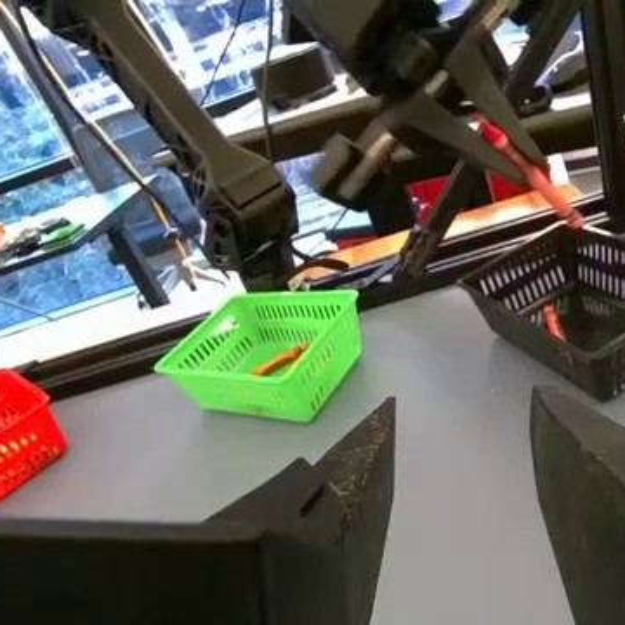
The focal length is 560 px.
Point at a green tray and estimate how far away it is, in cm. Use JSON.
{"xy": [264, 322], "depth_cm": 53.8}
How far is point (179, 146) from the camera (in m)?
0.513
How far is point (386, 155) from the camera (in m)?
0.335
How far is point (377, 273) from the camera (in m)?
0.559
